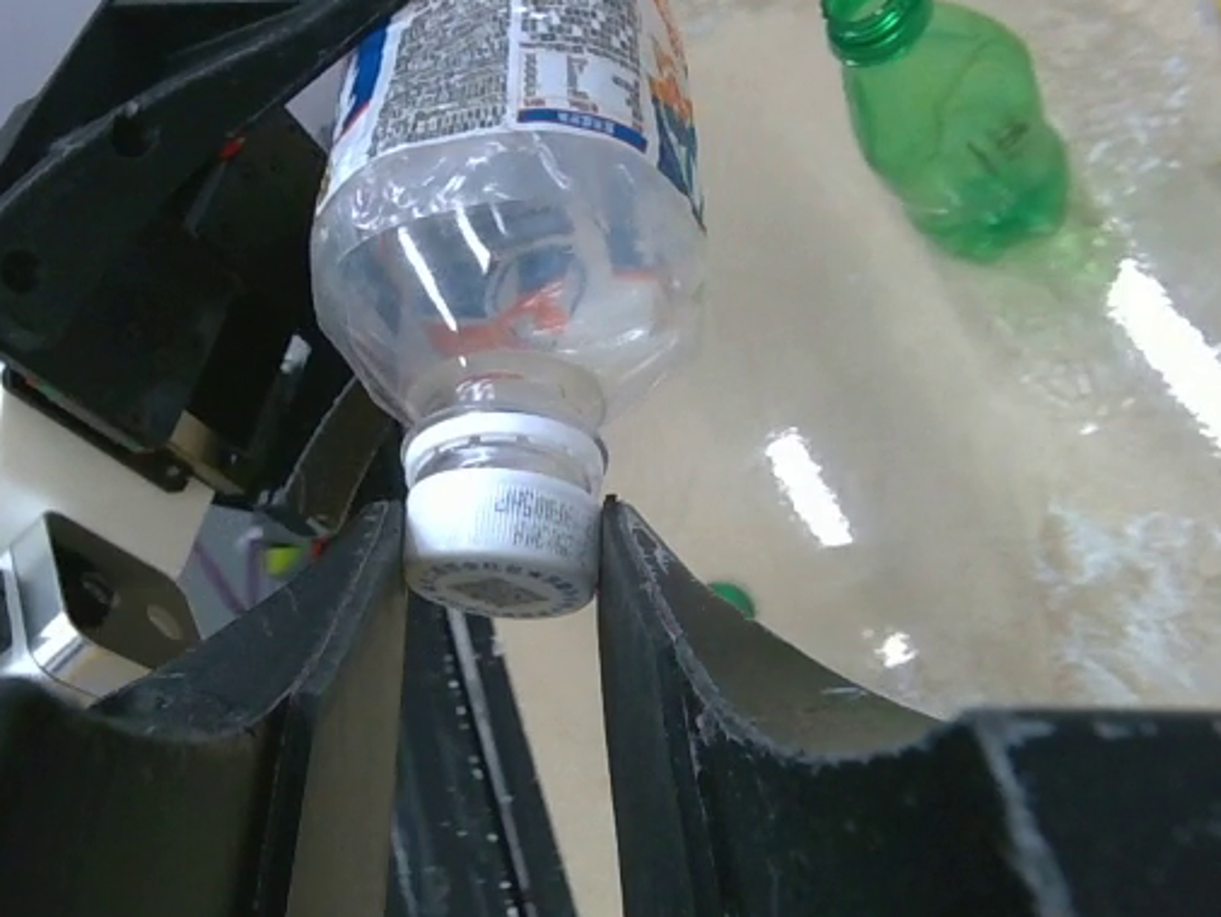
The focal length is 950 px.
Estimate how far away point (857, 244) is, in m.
0.436
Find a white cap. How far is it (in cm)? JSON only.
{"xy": [498, 539], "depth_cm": 13.3}
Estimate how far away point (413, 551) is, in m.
0.137
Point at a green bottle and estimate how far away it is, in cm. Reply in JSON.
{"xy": [947, 117], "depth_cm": 30.9}
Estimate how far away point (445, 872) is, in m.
0.487
